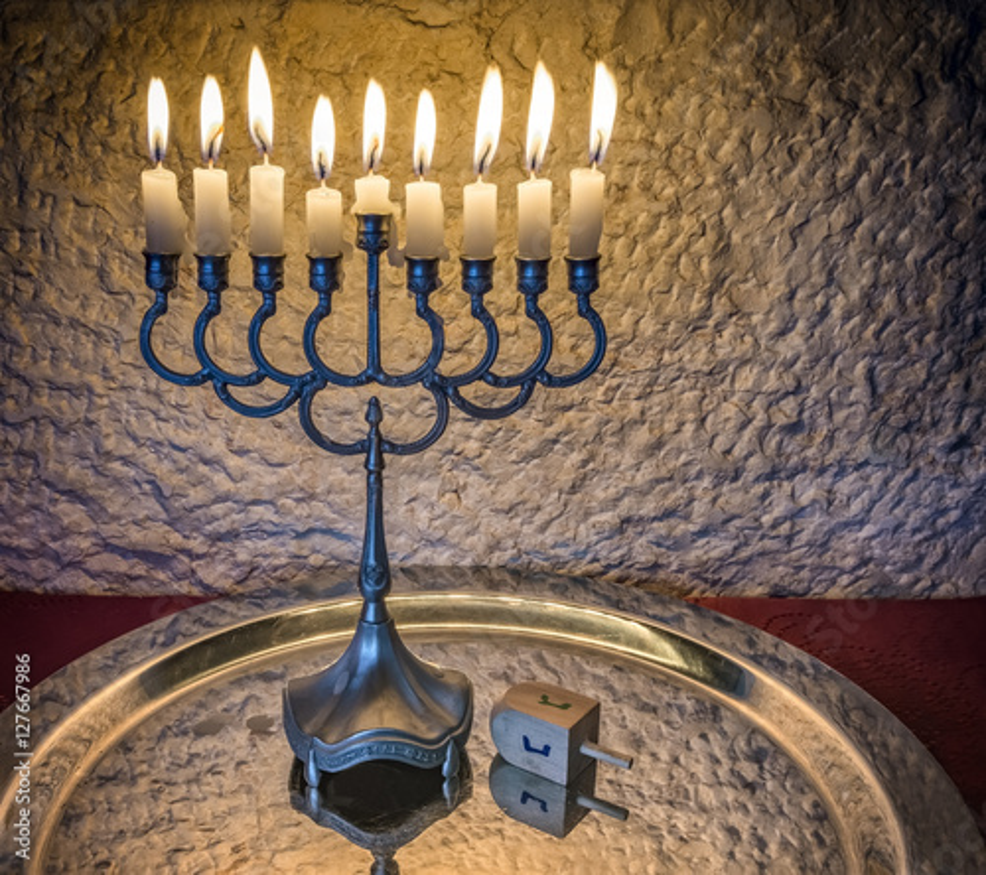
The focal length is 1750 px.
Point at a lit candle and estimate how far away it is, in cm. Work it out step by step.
Pixel: (267, 170)
Edges: (255, 48), (269, 255)
Size in pixels = sqrt((269 - 255)**2 + (255 - 48)**2) = 207 px
True size ~ 5.5 cm
Distance from the camera = focal length * true size / size in pixels = 1750 * 5.5 / 207 = 46.5 cm
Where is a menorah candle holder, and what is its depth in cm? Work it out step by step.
Pixel: (377, 653)
Edges: (369, 215), (377, 759)
Size in pixels = sqrt((377 - 369)**2 + (759 - 215)**2) = 544 px
True size ~ 15.0 cm
Distance from the camera = focal length * true size / size in pixels = 1750 * 15.0 / 544 = 48.3 cm
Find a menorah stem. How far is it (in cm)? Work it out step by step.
Pixel: (375, 527)
Edges: (373, 399), (375, 621)
Size in pixels = sqrt((375 - 373)**2 + (621 - 399)**2) = 222 px
True size ~ 6.2 cm
Distance from the camera = focal length * true size / size in pixels = 1750 * 6.2 / 222 = 48.9 cm
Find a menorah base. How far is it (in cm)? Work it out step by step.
Pixel: (377, 708)
Edges: (284, 714), (472, 702)
Size in pixels = sqrt((472 - 284)**2 + (714 - 702)**2) = 188 px
True size ~ 5.2 cm
Distance from the camera = focal length * true size / size in pixels = 1750 * 5.2 / 188 = 48.4 cm
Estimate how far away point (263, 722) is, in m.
0.513
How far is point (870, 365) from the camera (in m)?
0.589
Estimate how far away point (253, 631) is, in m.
0.557
